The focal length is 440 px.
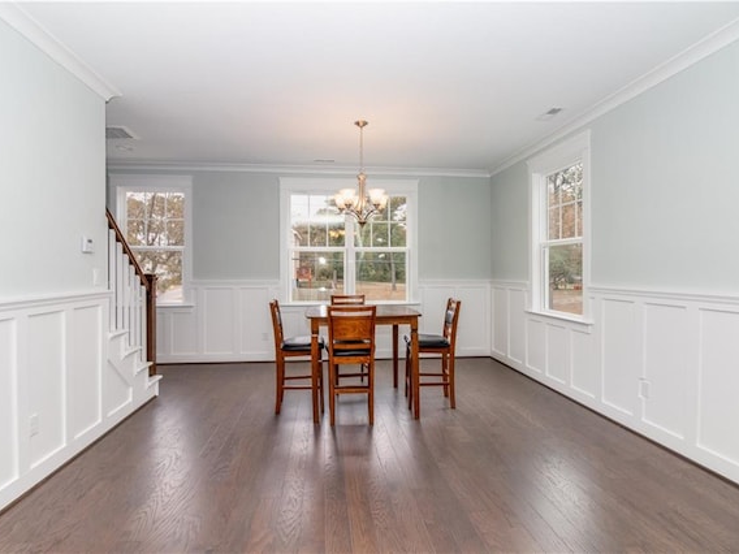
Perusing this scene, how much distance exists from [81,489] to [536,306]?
168 inches

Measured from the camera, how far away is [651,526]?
2.08 meters

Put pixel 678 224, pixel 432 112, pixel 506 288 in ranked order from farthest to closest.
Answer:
pixel 506 288 → pixel 432 112 → pixel 678 224

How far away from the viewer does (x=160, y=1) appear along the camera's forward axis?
7.11ft

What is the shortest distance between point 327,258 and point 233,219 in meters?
1.29

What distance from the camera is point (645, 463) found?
2757 millimetres

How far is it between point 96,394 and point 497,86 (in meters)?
3.58

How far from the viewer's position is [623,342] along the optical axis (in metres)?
3.40

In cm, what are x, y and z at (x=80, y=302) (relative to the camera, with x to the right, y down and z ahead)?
(-186, 16, 278)

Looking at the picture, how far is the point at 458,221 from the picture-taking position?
6.00 meters

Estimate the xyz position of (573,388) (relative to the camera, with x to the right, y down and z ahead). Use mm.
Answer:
(1828, 1000, 4050)

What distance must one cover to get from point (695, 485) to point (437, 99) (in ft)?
9.81

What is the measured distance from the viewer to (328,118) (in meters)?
3.86

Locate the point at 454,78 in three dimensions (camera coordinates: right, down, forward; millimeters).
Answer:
(589, -1380, 3099)

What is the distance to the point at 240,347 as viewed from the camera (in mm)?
5577

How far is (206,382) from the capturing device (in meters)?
4.60

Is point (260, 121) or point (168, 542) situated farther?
point (260, 121)

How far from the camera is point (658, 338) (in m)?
3.06

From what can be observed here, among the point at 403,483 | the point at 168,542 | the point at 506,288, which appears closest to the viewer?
the point at 168,542

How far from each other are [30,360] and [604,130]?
4.25 m

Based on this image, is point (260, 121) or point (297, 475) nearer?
point (297, 475)

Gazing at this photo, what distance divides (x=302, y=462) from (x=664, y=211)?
2.87 meters

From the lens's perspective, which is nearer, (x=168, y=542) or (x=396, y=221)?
(x=168, y=542)
